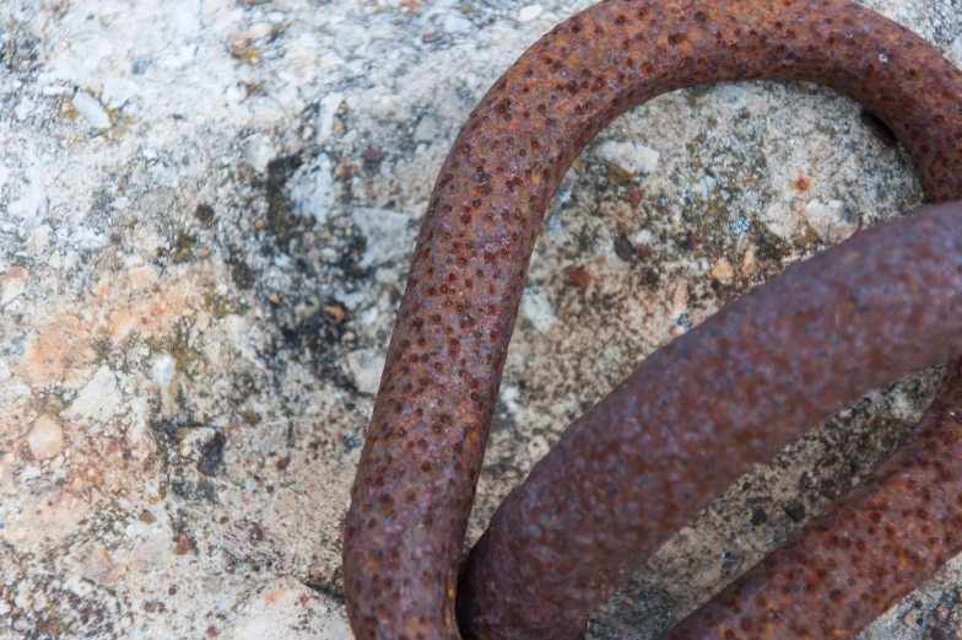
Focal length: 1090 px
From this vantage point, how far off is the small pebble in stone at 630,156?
214 millimeters
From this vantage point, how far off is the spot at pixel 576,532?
156 millimeters
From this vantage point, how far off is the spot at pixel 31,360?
214 millimeters
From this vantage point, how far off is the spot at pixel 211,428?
213 millimeters
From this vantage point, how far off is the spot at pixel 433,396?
171 millimeters
